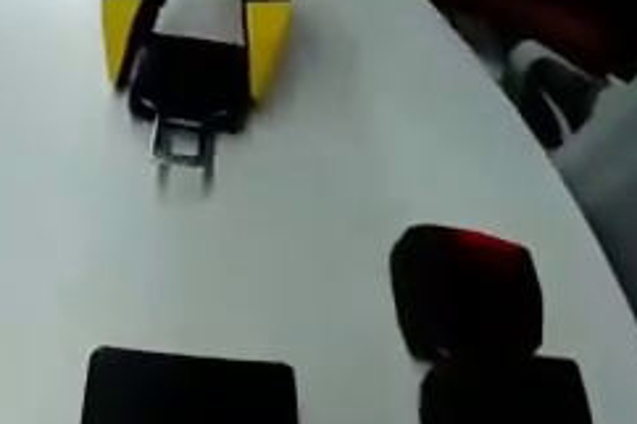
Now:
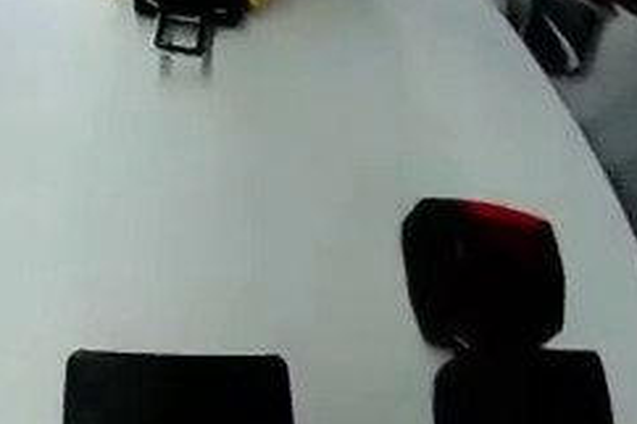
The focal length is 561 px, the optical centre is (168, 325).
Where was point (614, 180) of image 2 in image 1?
[593, 220]
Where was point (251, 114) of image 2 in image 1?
[250, 156]
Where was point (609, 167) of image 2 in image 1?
[587, 208]
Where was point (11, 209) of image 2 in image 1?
[27, 228]
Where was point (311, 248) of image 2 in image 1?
[305, 274]
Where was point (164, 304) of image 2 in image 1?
[167, 317]
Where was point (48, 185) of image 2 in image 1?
[62, 210]
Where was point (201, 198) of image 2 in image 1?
[203, 227]
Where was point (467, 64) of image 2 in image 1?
[452, 117]
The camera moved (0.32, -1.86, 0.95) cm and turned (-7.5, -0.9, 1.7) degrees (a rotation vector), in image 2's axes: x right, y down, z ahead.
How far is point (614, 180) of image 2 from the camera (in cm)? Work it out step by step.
Same point in image 1: (593, 220)
Lens distortion: too large to triangulate
Depth by eye ≈ 23.0 cm
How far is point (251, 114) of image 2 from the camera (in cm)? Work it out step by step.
Same point in image 1: (250, 156)
Lens distortion: too large to triangulate
Depth by eye ≈ 20.1 cm
